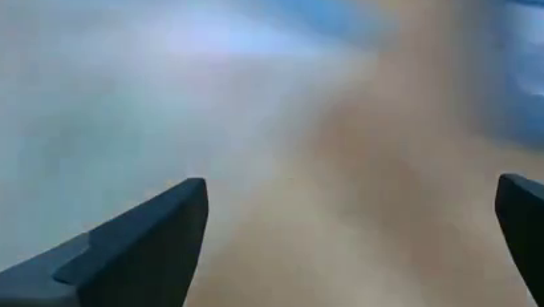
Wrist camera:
Q: Does the camera see the point at [360, 290] from a shorter distance than the point at [96, 5]? (yes/no)
A: Yes
Q: Straight-line distance, the point at [360, 290] to the point at [354, 144] in mm? No need to be exact.
A: 66 mm
Q: Tell me the distance between the camera and the point at [354, 144]. (Unit: mm) No need to be exact.
A: 204 mm
Q: Compute the depth of the point at [281, 11] in camera coordinates. (Unit: mm) No need to be exact.
A: 221 mm
Q: What's the camera depth reading for the point at [292, 278] in mm? No need to be exact.
A: 193 mm
Q: Would the point at [484, 184] be more than 100 mm from the camera in this shot? (yes/no)
A: Yes
Q: Checking: how far is the point at [393, 8] from my camera right now in mm? No need to be exact.
A: 219 mm
